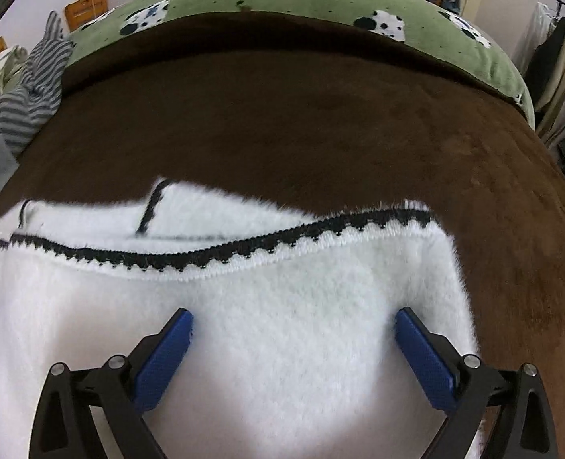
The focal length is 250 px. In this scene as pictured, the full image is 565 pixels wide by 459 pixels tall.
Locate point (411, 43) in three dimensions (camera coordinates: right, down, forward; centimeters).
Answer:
(20.2, -30.4, 26.8)

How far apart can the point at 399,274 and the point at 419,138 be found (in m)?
0.162

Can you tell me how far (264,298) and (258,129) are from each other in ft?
0.470

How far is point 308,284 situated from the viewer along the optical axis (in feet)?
0.353

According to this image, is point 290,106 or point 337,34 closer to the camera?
point 290,106

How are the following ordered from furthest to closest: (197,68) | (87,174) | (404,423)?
1. (197,68)
2. (87,174)
3. (404,423)

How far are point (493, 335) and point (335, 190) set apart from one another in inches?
5.79

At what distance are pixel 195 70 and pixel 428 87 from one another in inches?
13.15

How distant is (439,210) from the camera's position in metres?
0.153

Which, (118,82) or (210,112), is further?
(118,82)

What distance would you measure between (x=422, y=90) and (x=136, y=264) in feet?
1.243

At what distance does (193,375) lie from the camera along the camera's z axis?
91 mm

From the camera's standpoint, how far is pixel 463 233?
14.3cm

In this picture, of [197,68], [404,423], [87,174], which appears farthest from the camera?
[197,68]

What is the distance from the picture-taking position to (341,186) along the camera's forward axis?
0.528 feet

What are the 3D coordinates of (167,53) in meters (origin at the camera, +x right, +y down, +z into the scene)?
(-0.192, -0.292, 0.294)

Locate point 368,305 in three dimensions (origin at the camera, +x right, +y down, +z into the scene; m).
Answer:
(0.039, 0.035, 0.103)

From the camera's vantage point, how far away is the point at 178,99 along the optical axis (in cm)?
22.7

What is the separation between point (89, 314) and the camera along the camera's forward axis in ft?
0.327

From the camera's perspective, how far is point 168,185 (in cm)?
13.0

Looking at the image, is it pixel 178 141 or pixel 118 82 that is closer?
pixel 178 141

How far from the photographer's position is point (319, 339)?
98 mm

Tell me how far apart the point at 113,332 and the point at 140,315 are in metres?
0.021
